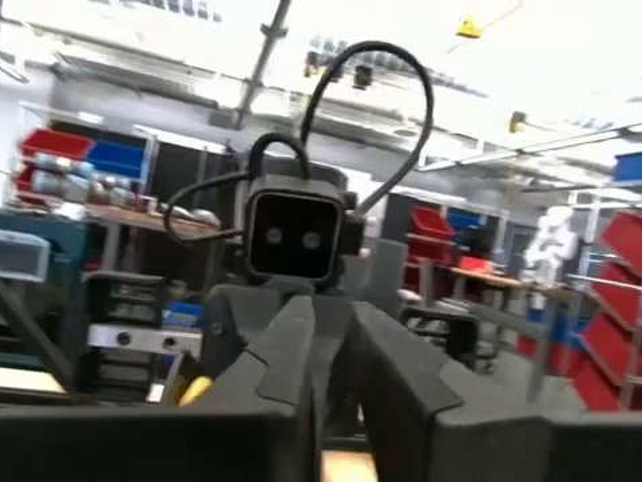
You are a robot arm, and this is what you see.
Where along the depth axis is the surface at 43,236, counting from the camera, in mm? 2076 mm
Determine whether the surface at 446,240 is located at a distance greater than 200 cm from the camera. yep
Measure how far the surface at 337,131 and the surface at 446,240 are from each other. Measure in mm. 1800 mm
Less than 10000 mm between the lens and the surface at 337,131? yep
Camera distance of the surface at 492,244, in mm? 4696 mm
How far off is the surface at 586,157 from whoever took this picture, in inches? 187.4 in
